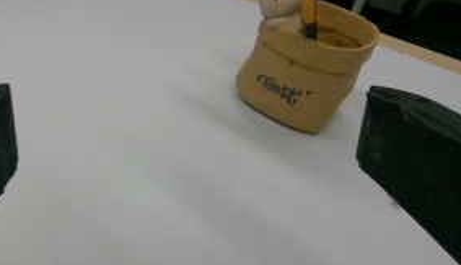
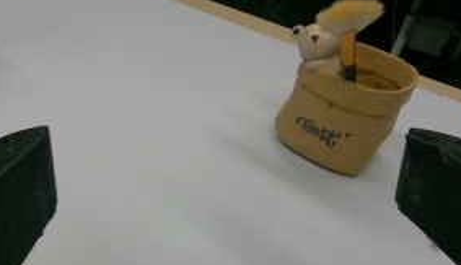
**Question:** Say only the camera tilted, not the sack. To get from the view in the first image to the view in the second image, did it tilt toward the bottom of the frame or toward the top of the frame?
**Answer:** toward the top of the frame

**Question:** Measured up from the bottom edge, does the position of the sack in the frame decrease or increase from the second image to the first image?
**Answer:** increase

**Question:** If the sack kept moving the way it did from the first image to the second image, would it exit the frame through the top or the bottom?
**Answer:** the bottom

